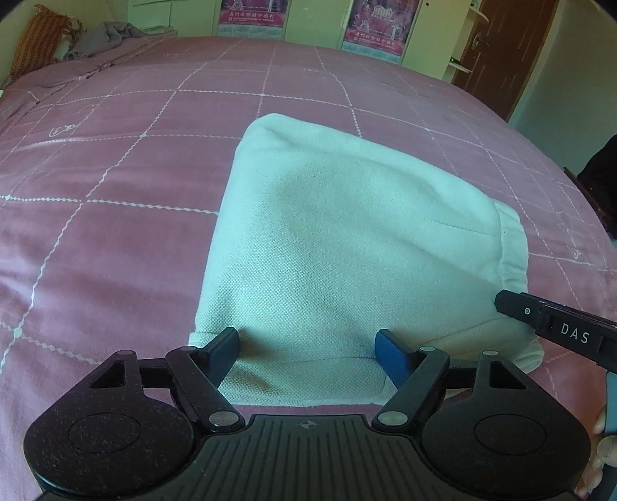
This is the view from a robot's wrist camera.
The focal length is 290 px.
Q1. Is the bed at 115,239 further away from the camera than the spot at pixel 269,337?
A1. Yes.

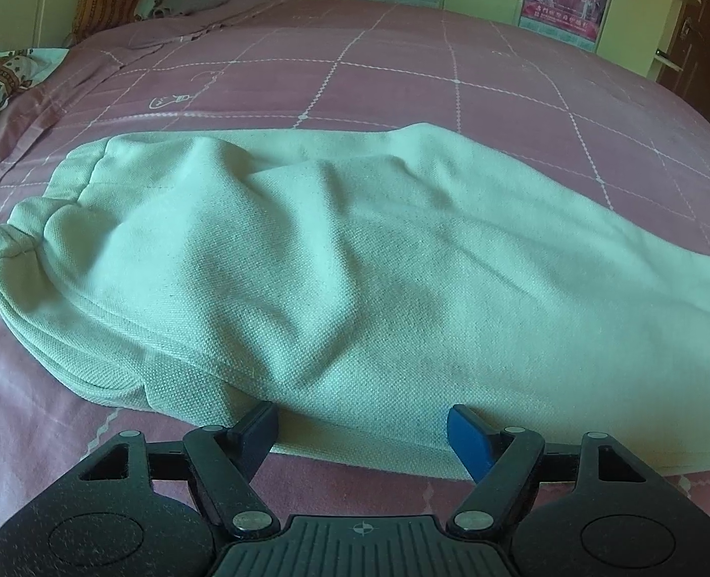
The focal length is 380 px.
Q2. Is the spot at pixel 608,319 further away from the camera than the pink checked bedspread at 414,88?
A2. No.

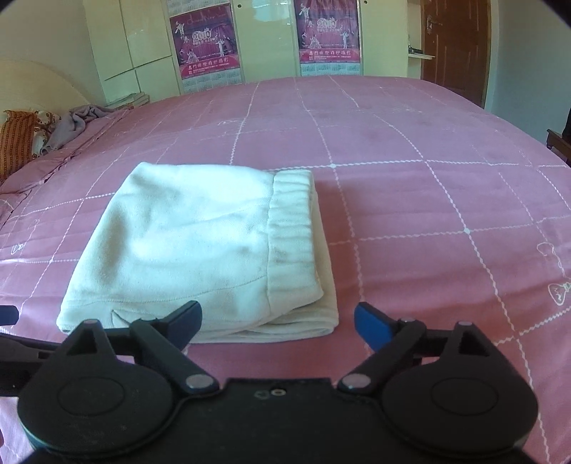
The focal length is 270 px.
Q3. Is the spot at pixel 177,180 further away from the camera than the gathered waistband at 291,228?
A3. Yes.

